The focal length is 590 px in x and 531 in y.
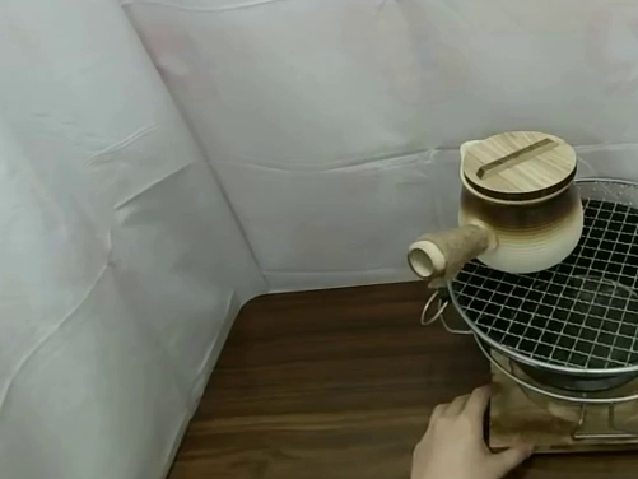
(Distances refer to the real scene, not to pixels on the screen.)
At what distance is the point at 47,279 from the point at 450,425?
0.35m

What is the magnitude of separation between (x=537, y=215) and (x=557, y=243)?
40mm

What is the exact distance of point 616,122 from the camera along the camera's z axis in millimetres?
534

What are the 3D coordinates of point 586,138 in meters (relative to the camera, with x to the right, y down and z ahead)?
(0.269, -0.111, 0.557)

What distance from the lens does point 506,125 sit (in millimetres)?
563

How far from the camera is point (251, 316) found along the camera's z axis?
849 mm

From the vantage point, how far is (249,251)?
0.82m

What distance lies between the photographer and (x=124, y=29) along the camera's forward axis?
540 mm

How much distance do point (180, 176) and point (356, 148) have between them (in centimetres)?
18.2

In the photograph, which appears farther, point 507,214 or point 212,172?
point 212,172

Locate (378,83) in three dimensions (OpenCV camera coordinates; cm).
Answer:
(5.5, -16.7, 56.7)

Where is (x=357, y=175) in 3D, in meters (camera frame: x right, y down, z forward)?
(0.042, -0.078, 0.668)

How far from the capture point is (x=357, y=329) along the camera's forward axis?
756 mm

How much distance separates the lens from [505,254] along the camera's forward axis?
50.3 centimetres

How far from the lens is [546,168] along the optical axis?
457 millimetres

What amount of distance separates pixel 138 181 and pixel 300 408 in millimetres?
319

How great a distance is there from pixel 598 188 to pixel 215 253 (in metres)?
0.47

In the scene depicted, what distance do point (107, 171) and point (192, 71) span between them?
12.9 centimetres

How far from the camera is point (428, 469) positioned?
0.52m
